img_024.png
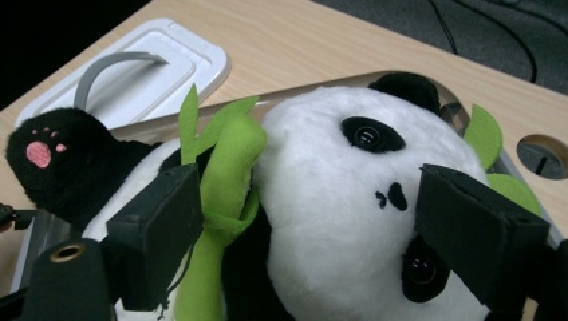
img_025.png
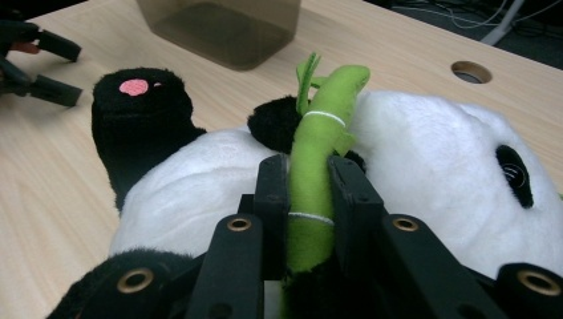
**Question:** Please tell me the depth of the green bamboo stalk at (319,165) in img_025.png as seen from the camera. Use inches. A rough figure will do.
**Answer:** Maybe 3 in.

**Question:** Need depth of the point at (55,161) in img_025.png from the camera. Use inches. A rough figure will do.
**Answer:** 11 in from the camera.

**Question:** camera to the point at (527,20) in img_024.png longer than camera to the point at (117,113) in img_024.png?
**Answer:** Yes

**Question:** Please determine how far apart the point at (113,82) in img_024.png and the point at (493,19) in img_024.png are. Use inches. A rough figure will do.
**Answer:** They're about 61 in apart.

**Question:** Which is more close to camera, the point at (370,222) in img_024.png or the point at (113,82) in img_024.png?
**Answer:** The point at (370,222) in img_024.png is closest.

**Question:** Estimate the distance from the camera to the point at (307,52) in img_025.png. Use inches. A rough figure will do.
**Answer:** 15 in from the camera.

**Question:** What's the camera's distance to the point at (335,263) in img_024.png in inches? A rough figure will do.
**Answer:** Looks like 4 in.

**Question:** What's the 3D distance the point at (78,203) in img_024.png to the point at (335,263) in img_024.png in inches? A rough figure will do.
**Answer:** Looks like 5 in.

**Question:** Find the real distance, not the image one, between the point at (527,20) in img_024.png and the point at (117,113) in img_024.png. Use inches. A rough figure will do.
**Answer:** That's roughly 64 in.

